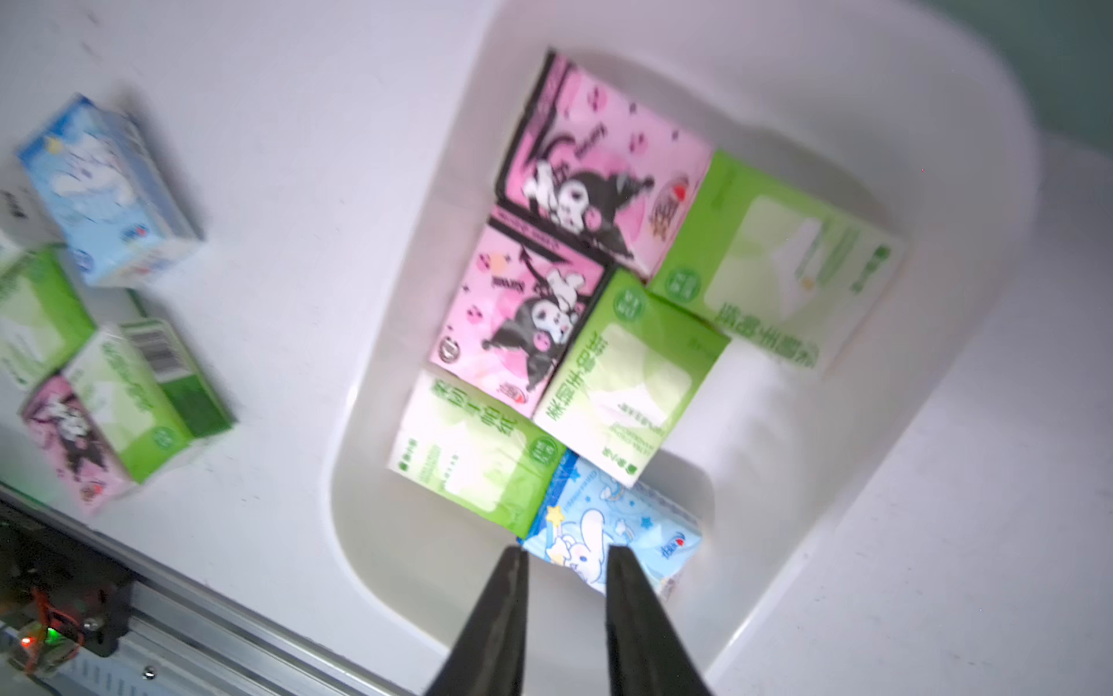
From the camera's view, which side of the green packet at x=778, y=267 should you push, left or right, to slide it away from the light blue packet at x=593, y=515? Answer in JSON.
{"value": "left"}
After spinning the image a full circle, would the green packet at x=778, y=267 lie right or left of centre? Answer in JSON.
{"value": "right"}
